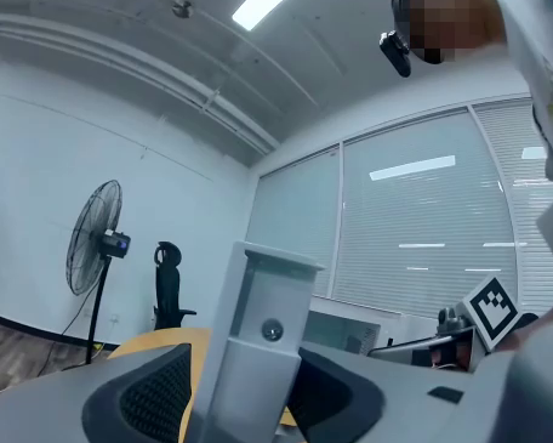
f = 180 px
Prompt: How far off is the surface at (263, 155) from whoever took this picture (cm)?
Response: 247.6cm

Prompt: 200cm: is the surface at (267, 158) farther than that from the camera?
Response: Yes

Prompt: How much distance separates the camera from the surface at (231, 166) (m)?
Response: 2.368m

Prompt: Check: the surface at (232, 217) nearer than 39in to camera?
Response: No

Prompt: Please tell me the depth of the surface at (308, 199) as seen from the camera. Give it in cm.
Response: 166.4cm

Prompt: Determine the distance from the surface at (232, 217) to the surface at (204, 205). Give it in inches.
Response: 14.9in

